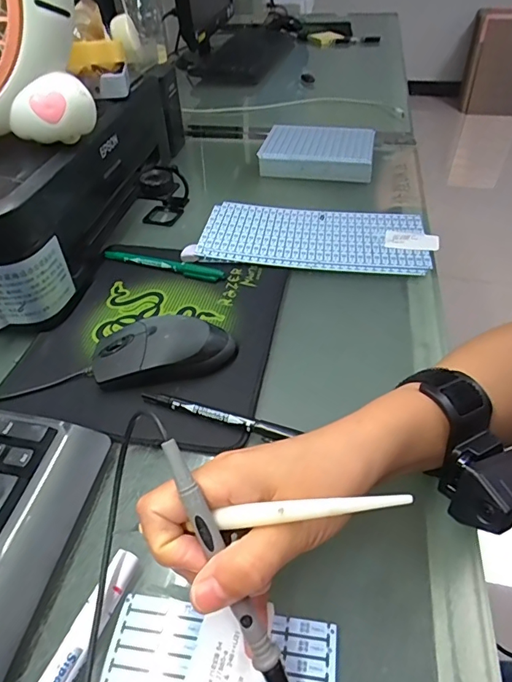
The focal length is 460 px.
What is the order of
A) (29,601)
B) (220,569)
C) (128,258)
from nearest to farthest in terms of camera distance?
(220,569) < (29,601) < (128,258)

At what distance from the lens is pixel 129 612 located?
24.9 cm

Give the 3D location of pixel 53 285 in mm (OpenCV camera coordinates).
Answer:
(-178, -49, 409)

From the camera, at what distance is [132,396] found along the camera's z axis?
14.14 inches

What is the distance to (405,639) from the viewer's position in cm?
23.7

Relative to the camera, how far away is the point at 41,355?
0.40 m

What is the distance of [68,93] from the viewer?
15.40 inches

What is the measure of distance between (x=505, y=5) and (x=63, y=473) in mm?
2531

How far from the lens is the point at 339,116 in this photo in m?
0.89

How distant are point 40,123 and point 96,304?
16.2cm

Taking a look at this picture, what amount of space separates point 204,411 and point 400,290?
23.9 centimetres

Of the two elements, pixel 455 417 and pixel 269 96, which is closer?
pixel 455 417

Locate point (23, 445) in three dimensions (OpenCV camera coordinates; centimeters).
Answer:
(-15.0, 6.7, 29.7)

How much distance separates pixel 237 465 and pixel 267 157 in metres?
0.51

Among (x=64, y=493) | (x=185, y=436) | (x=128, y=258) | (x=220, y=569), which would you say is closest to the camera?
(x=220, y=569)

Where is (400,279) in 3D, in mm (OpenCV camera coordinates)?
(146, -62, 465)

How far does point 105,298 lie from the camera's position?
455 mm

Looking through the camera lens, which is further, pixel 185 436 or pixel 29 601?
pixel 185 436

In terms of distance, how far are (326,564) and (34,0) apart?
443 mm

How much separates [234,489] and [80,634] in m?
0.11

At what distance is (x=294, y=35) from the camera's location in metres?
1.26

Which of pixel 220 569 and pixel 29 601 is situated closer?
pixel 220 569

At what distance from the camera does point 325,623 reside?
242mm
